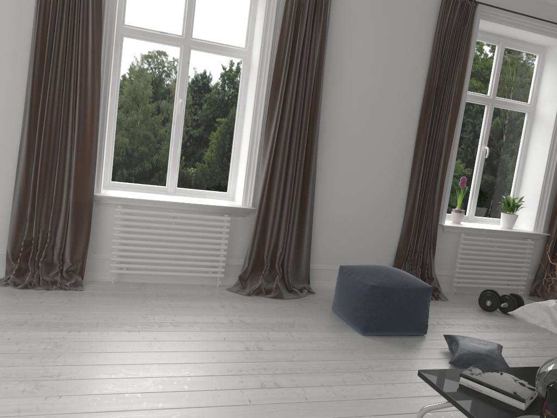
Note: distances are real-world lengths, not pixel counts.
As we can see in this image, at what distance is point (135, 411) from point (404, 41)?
362 cm

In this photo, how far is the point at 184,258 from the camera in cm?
393

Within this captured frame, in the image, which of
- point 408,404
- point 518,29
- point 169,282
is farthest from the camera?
point 518,29

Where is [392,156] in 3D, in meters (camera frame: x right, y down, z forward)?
(1.03, -0.48, 4.37)

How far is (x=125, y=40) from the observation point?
388 cm

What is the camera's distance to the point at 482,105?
5.01 meters

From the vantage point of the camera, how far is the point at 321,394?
2.42 m

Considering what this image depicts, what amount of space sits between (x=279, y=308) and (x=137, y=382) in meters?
1.50

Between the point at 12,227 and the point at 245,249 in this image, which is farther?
the point at 245,249

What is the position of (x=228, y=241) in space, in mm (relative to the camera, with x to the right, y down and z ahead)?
(-420, 270, 4028)

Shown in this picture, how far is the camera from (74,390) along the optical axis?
2167 mm

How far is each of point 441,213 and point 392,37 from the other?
1.69 m

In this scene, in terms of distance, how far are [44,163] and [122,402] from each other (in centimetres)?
197

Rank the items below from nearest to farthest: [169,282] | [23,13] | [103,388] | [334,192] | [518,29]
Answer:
[103,388]
[23,13]
[169,282]
[334,192]
[518,29]

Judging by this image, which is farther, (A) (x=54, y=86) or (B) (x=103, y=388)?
(A) (x=54, y=86)

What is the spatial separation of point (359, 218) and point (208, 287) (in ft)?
4.87

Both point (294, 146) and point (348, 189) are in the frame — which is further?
point (348, 189)

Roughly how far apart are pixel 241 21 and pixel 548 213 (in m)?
3.65

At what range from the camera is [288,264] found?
4.00 m

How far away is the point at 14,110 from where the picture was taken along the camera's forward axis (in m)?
3.40

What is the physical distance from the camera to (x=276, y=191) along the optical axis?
3.92 m

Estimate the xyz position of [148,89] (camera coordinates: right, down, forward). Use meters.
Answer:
(-1.07, -0.99, 3.99)

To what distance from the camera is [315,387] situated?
2489mm
